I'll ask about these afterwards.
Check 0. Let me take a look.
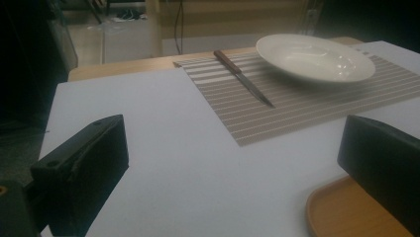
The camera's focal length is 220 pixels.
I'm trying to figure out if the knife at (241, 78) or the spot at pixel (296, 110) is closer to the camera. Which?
spot at pixel (296, 110)
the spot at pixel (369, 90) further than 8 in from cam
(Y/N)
Y.
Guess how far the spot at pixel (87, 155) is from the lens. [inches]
2.5
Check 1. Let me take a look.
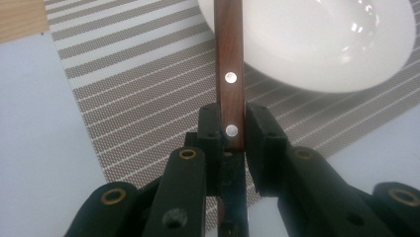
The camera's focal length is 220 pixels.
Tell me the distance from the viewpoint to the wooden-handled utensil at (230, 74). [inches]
4.0
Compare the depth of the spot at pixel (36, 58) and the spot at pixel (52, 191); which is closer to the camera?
spot at pixel (52, 191)
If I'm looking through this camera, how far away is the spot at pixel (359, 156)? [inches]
7.5
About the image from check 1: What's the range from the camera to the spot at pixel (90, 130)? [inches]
6.8
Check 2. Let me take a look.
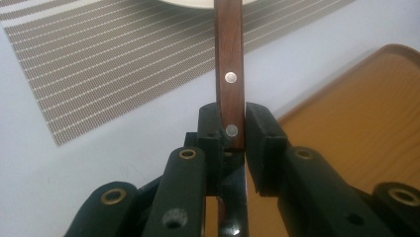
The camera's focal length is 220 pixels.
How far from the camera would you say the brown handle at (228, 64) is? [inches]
4.0
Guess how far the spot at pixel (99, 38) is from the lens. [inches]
8.9
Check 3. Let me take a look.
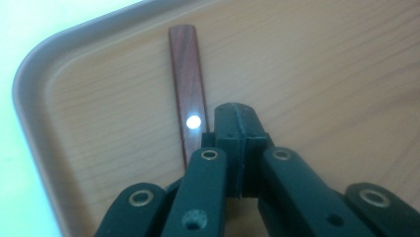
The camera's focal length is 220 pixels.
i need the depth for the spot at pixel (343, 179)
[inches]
4.4
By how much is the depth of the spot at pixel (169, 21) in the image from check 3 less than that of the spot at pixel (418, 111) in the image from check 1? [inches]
3.0
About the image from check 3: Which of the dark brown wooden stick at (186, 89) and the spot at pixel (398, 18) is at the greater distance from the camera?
spot at pixel (398, 18)
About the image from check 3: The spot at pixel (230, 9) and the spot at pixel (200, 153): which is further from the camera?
spot at pixel (230, 9)
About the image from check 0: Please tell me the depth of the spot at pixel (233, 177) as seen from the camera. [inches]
8.8
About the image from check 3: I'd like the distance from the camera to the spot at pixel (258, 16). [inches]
5.8
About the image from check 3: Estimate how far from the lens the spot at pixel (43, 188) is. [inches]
4.0
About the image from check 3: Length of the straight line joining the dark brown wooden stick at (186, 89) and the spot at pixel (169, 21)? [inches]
2.2
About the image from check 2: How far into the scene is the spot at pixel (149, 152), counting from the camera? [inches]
7.1
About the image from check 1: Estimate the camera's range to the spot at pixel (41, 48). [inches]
7.7
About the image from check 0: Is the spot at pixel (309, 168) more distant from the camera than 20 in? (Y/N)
N.
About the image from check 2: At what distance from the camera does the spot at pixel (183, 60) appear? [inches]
8.9
